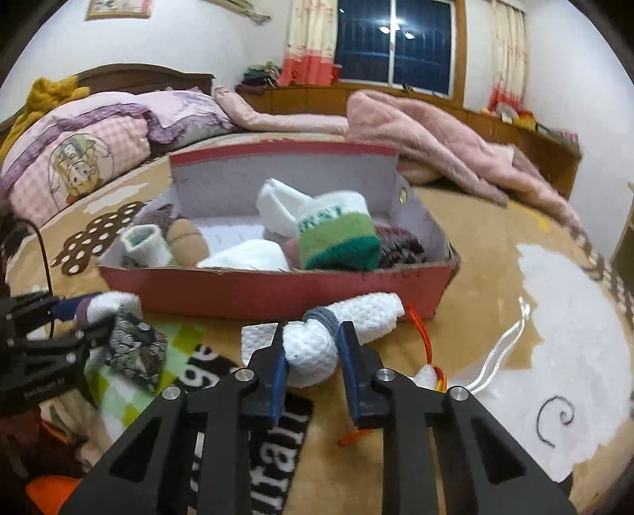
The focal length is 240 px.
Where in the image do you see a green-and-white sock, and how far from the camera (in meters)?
(337,238), 0.137 meters

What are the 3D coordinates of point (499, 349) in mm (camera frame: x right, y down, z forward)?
(135, 61, 136)

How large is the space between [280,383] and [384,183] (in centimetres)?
23.6

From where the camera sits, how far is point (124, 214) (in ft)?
1.09

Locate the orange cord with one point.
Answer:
(424, 336)

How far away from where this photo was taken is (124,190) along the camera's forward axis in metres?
0.48

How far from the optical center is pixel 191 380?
0.413 feet

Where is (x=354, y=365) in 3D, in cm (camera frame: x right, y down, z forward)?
(1.3, 3.6, 8.2)

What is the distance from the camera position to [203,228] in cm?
26.9

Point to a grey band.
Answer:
(323, 316)

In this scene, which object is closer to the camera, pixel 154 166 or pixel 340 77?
pixel 154 166

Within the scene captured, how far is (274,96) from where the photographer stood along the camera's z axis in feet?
6.53

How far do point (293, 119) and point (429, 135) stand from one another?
859mm

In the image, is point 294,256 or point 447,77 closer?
point 294,256

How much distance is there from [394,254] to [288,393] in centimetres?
10.8

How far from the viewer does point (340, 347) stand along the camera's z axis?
3.96 inches

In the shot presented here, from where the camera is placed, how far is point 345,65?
2057mm

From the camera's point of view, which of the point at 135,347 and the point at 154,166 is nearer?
the point at 135,347

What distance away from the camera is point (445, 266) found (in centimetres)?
13.6

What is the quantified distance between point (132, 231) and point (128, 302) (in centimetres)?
6.2
